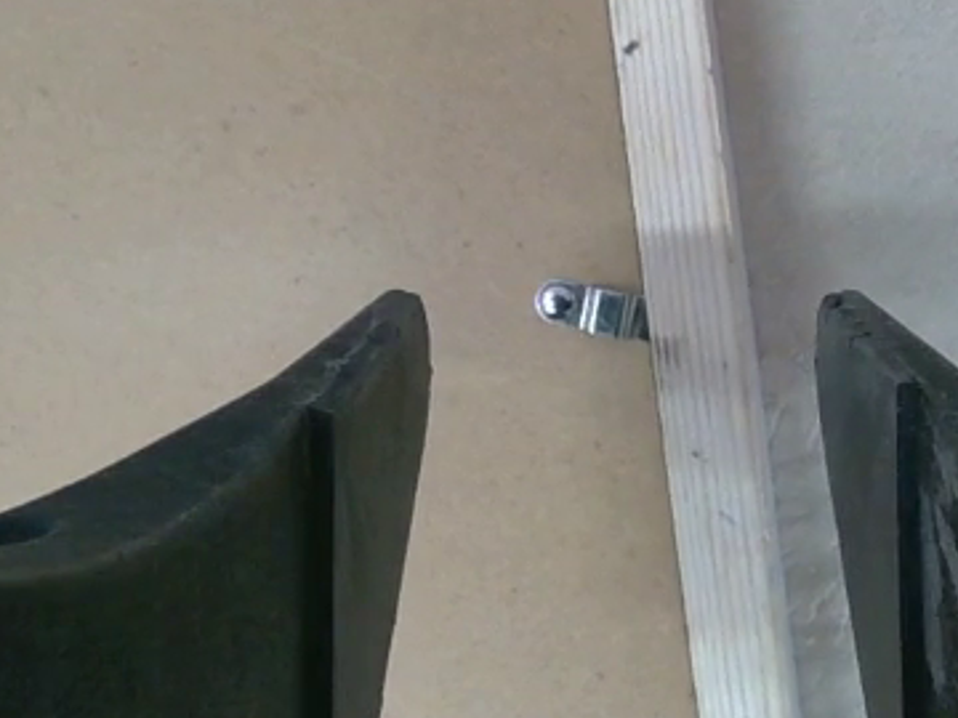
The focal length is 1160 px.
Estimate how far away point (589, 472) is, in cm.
20.4
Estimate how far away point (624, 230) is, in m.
0.20
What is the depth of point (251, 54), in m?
0.21
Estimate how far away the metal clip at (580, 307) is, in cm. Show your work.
Actual span ≈ 2.0 cm
Edges: (535, 301), (648, 317)
Span in the image = √((648 − 535)² + (317 − 301)²) = 114 px
Depth = focal length × actual span ÷ span in the image = 1160 × 2.0 ÷ 114 = 20.4 cm
